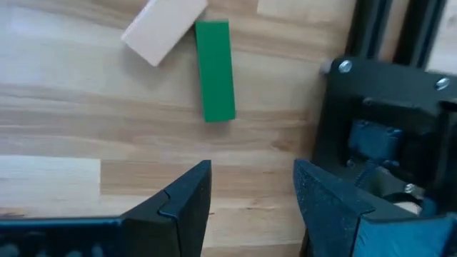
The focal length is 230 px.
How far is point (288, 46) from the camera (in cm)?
20.3
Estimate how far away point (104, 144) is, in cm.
18.8
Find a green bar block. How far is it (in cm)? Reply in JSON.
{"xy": [211, 31], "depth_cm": 17.3}
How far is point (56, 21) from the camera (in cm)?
16.3
